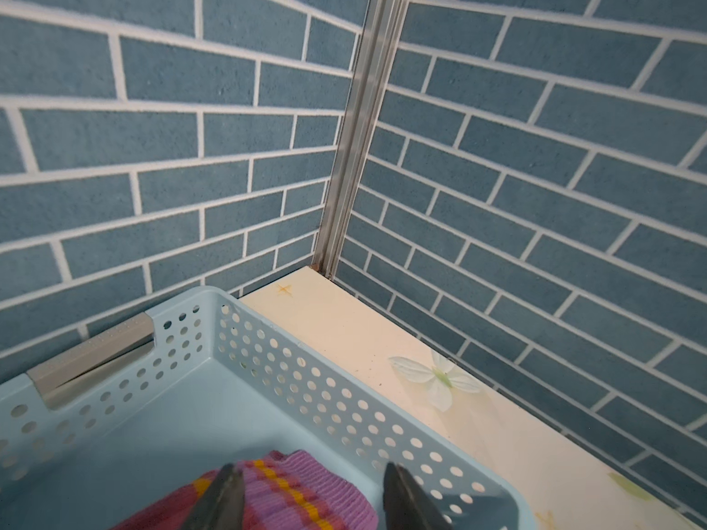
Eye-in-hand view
How much more must the gripper move forward for its fingers to be level with the blue basket near (64, 450)?
Answer:
Approx. 8.8 cm.
Give me the side offset to the blue basket near (64, 450), measured from the fingertips.
Answer:
18.1 cm to the left.
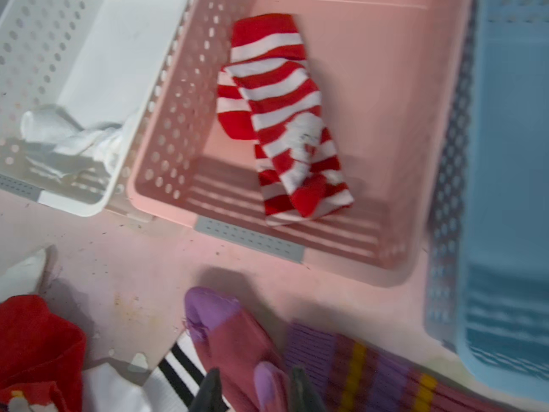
How much more must the gripper move forward for its fingers to be level with the pink basket near (378, 7)?
Answer:
Approx. 31.3 cm.
Give me the side offset to the pale blue basket near (539, 281), measured from the fingertips.
Answer:
23.2 cm to the right.
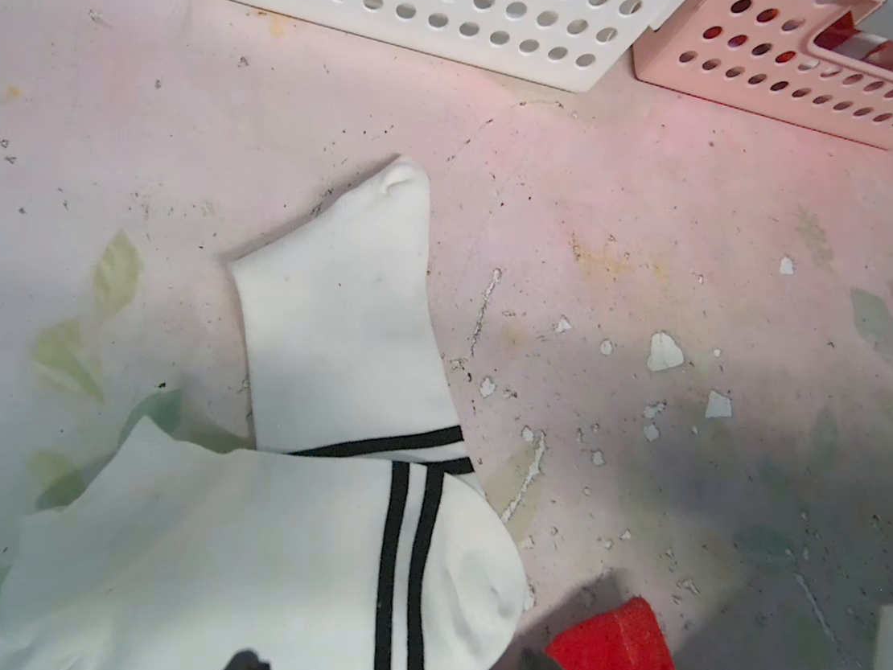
How much more must the gripper move forward for its fingers to be level with the white sock near (205, 554)?
Answer:
Approx. 7.1 cm.
Give me the side offset to the pink basket near (736, 51), measured from the fingertips.
Answer:
16.8 cm to the right.
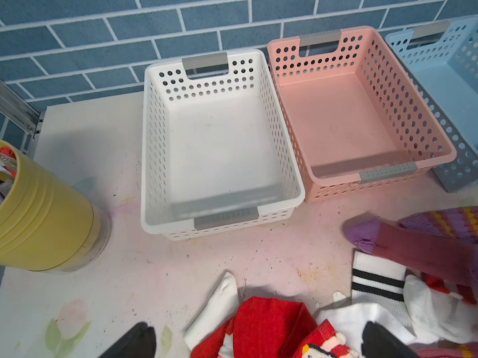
How much more must the gripper move forward for its fingers to be level with the yellow cup near (45, 231)?
Answer:
Approx. 14.9 cm.
Give me the side offset to the yellow cup near (45, 231), measured from the fingertips.
Answer:
24.2 cm to the left.
